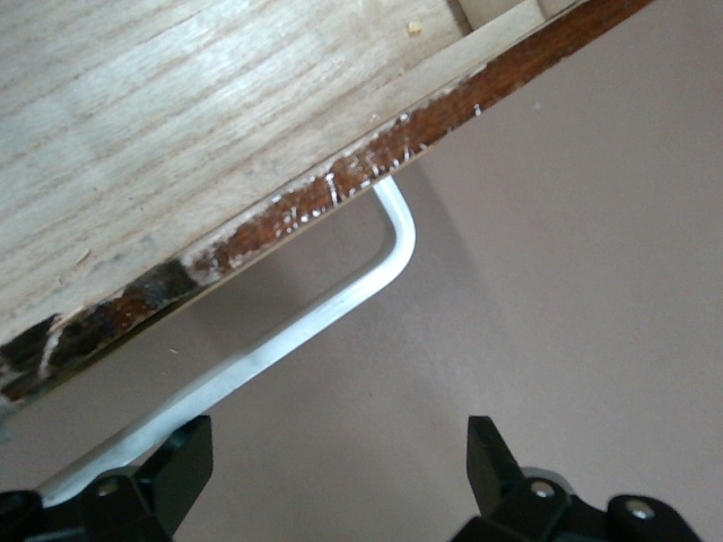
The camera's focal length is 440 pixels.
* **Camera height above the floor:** 27.8 centimetres.
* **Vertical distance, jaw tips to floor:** 12.1 centimetres.
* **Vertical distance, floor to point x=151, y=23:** 8.1 centimetres.
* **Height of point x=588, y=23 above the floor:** 15.1 centimetres.
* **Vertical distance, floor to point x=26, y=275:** 8.2 centimetres.
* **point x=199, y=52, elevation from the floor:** 8.0 centimetres.
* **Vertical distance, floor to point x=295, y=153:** 12.9 centimetres.
